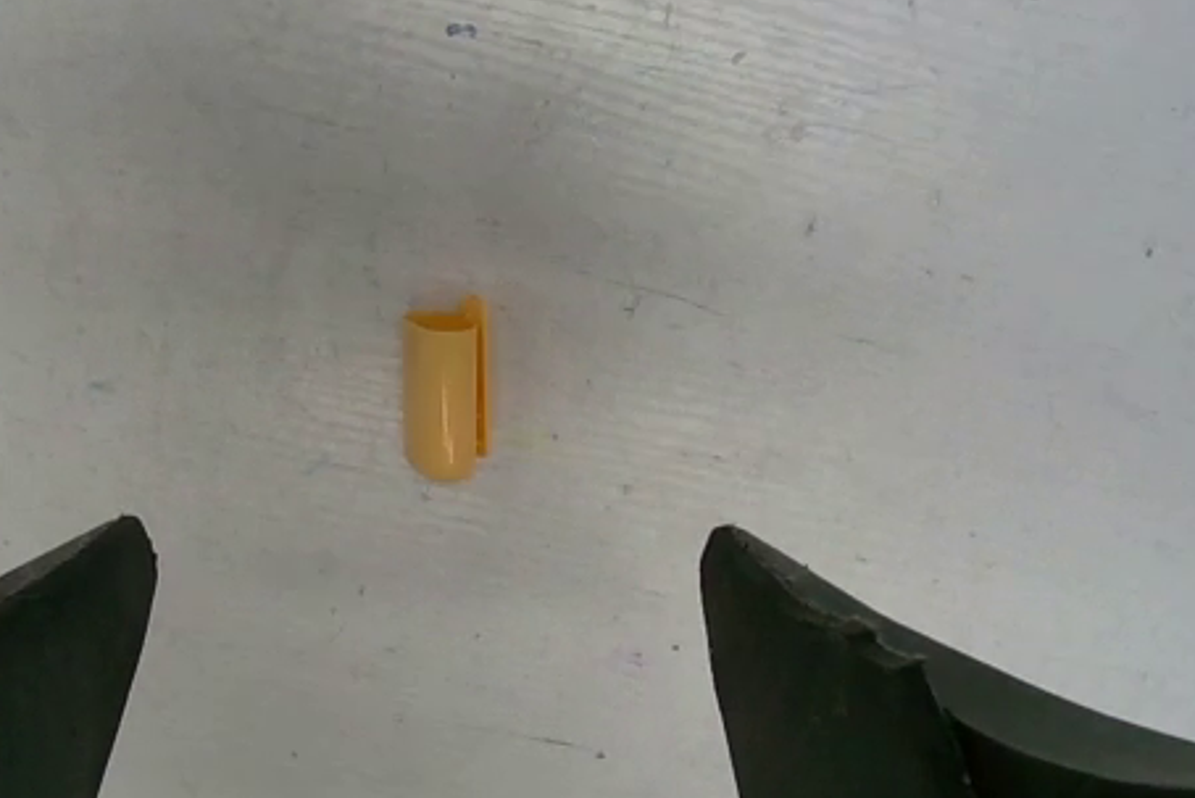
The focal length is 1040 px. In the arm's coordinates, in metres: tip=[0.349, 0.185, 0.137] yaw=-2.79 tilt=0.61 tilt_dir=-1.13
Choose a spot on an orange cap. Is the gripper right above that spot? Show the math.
Orange cap: at (446, 343)
Spot straight below the gripper: (469, 388)
Gap right in the image ≈ -0.005 m
Gap up in the image ≈ 0.012 m
Image right, in the arm's axes = (cos(yaw), sin(yaw)) = (cos(-2.79), sin(-2.79)) = (-0.939, -0.344)
Image up, in the arm's axes = (-sin(yaw), cos(yaw)) = (0.344, -0.939)
Move = gap right * image right + gap up * image up = -0.005 * (-0.939, -0.344) + 0.012 * (0.344, -0.939) = (0.009, -0.010) m
New position = tip + move = (0.349, 0.185) + (0.009, -0.010) = (0.358, 0.175) m
Distance to move = sqrt(0.009^2 + (-0.010)^2) = 0.013 m
Lined up (within 0.02 m)? 0.013 < 0.02, so yes
